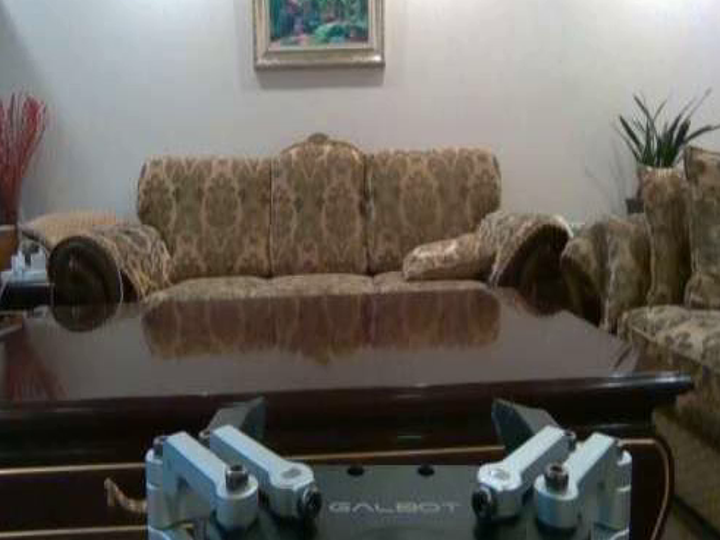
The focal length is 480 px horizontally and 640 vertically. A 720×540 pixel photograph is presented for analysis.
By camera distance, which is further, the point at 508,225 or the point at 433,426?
the point at 508,225

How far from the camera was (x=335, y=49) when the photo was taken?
9.298 feet

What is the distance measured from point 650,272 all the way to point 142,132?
2.69 metres

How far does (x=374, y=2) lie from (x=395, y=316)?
191.2 centimetres

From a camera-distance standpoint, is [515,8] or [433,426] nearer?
[433,426]

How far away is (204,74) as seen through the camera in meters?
2.83

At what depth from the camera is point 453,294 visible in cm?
166.6

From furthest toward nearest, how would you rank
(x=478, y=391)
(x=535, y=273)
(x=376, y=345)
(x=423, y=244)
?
1. (x=423, y=244)
2. (x=535, y=273)
3. (x=376, y=345)
4. (x=478, y=391)

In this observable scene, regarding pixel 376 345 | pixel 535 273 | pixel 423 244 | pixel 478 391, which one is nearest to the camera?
pixel 478 391

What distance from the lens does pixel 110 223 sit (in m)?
2.56

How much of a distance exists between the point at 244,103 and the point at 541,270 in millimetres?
1843

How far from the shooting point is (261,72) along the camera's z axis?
284.3 cm

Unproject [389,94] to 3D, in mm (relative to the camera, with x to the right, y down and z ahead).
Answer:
(175, -797, 2876)

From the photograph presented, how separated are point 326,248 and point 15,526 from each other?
5.869ft

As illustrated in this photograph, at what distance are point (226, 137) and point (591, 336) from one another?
230.1 centimetres

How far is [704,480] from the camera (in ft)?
4.46

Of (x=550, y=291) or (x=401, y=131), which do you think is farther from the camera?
(x=401, y=131)

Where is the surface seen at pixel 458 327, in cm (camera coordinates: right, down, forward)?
(26.0, 11.5, 127.7)

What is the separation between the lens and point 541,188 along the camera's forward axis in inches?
116.36

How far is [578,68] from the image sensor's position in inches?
114.35

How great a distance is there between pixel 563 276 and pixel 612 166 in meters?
1.31

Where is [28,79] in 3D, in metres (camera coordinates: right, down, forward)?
(-1.993, -0.856, 2.803)

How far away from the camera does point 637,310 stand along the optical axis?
1.63 meters
